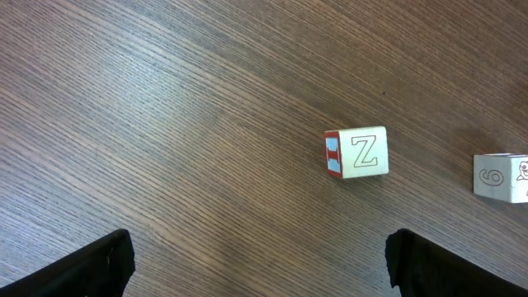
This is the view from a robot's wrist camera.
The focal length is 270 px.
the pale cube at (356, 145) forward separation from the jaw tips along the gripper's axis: 3.0 inches.
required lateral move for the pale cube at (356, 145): Right.
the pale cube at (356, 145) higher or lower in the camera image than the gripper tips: Higher.
